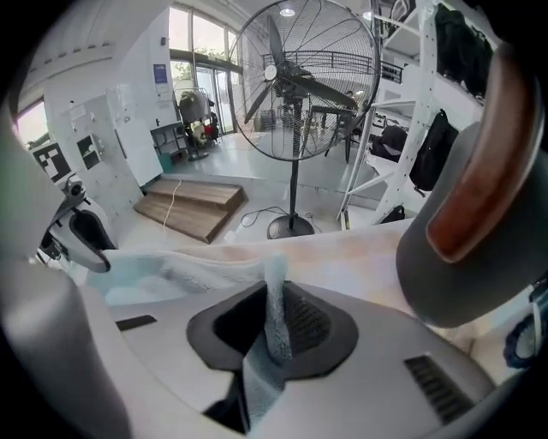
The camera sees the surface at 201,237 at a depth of three feet.
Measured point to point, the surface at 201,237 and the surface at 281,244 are four feet apart.
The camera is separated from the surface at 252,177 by five feet.
